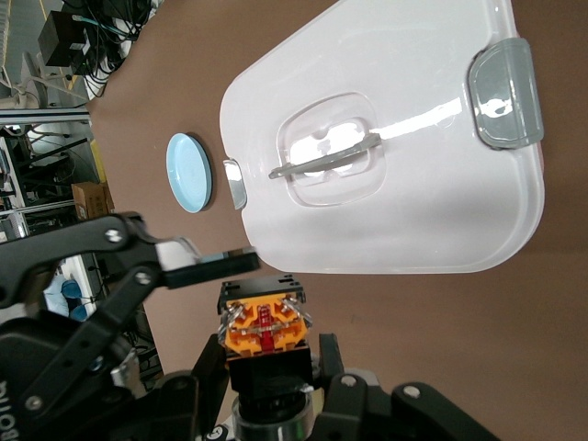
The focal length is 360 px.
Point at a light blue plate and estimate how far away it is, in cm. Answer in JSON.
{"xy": [188, 165], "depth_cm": 82.7}
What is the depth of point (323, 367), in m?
0.128
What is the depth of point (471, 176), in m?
0.248
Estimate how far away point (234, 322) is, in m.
0.117
